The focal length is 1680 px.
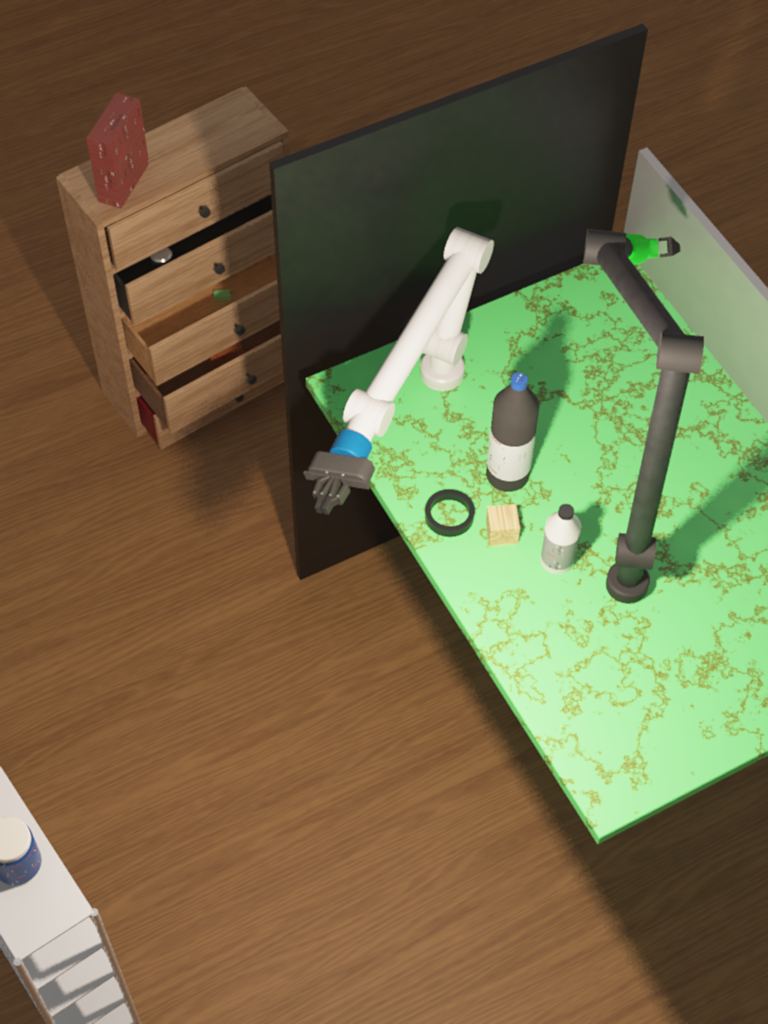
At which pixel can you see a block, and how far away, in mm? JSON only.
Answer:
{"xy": [502, 525], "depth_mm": 3248}

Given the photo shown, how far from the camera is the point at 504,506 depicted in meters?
3.272

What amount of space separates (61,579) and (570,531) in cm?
166.5

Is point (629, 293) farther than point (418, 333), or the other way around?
point (418, 333)

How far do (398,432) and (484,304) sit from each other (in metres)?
0.485

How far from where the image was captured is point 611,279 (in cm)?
291.6

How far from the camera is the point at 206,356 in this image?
426.7 centimetres

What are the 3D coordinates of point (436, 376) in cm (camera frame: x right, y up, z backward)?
(10.8, 28.0, -347.1)

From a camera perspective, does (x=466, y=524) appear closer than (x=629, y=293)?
No

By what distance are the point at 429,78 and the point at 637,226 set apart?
6.286ft

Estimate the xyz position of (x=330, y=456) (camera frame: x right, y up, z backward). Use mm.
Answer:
(-100, 104, -3149)

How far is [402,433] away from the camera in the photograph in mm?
3435

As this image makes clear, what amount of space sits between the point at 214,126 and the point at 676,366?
5.707ft

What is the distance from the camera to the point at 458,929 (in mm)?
3820

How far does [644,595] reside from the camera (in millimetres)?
3217

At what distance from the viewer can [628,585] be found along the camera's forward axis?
10.470 feet

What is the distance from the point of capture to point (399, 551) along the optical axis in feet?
14.341
